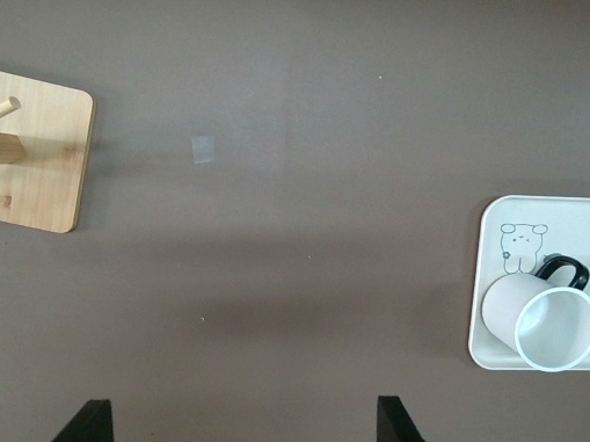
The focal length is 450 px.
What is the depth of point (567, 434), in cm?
59.1
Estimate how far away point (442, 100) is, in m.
0.514
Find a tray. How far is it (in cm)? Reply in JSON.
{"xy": [523, 227], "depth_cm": 54.3}
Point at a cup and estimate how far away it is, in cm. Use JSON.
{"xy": [546, 320], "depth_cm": 55.6}
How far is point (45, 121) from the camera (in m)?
0.484
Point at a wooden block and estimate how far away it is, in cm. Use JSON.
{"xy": [34, 191], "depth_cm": 49.5}
